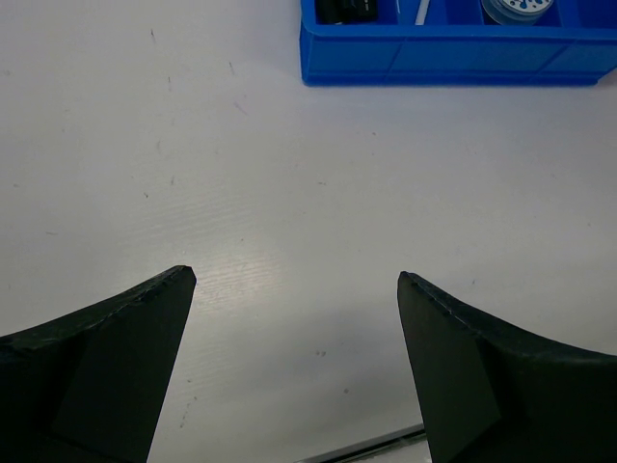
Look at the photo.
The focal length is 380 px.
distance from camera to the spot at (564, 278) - 38 centimetres
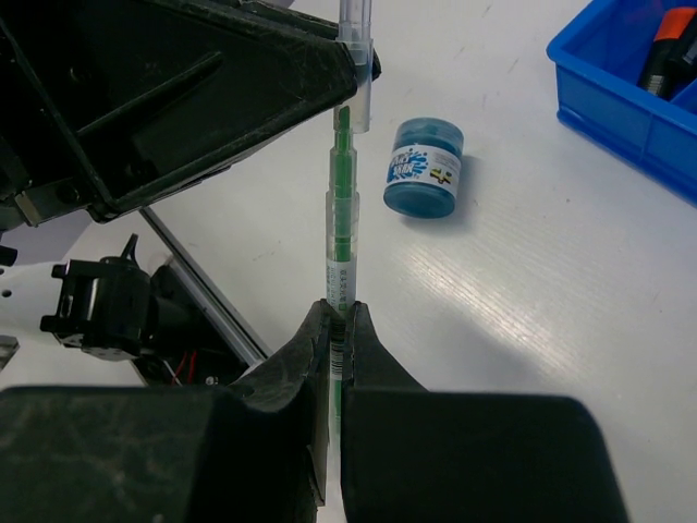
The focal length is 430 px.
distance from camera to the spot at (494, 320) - 35 centimetres
